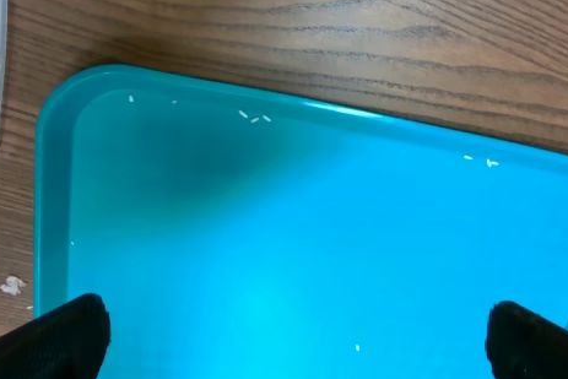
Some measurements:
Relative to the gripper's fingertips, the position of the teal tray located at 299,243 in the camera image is higher.
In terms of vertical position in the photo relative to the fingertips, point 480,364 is further down.
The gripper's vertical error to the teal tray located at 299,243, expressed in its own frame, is 4 in down.
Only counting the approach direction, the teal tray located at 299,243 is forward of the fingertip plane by 6 in.
